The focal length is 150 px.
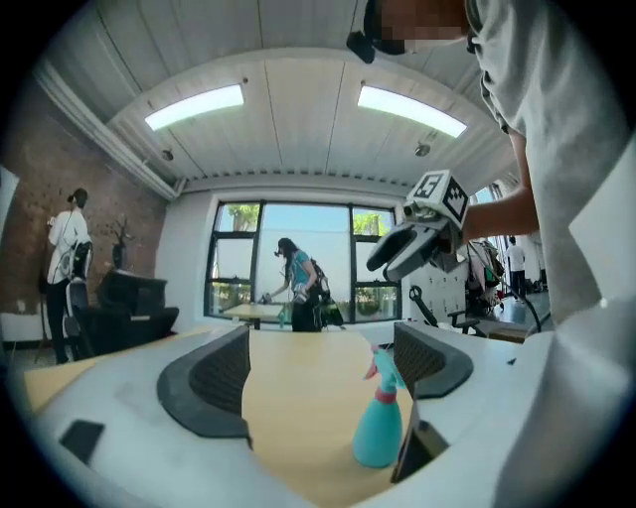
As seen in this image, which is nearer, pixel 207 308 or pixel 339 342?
pixel 339 342

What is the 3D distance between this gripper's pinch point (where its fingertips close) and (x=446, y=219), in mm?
213

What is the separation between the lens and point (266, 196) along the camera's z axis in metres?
2.600

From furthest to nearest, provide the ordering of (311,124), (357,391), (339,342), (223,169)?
(223,169), (311,124), (339,342), (357,391)

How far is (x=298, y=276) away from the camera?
1.595 meters

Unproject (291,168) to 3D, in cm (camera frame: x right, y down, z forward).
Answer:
(-48.0, -142.9, 228.3)

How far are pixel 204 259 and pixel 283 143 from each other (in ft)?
7.622

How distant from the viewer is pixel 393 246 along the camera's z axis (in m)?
0.262

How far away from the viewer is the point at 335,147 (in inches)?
73.32

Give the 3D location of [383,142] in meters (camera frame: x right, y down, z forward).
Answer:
(0.859, -1.534, 1.698)

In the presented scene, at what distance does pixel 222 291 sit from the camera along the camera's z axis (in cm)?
242.1

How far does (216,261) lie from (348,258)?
2.477 m

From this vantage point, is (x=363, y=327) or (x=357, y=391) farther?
(x=363, y=327)

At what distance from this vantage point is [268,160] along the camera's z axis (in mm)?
2075

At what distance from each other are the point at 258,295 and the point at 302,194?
6.333 ft

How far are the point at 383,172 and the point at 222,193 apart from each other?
2916 millimetres

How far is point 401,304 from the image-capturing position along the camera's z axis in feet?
8.247

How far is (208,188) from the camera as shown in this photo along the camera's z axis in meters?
2.274

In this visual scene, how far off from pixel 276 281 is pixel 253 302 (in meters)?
0.536

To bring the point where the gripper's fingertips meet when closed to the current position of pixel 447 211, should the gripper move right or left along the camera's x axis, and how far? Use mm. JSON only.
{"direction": "right", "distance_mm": 174}

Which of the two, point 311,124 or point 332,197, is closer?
point 311,124

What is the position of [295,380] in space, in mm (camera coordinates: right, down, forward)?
(-82, 420, 406)

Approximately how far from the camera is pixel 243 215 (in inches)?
105.83

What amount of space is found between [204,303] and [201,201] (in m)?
1.884

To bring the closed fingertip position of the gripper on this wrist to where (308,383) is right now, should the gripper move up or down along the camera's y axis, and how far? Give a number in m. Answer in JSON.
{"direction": "down", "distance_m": 0.365}

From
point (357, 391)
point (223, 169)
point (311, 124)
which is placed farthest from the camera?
point (223, 169)

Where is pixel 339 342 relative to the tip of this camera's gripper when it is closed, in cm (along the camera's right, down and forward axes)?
(9.4, 43.0, 63.0)
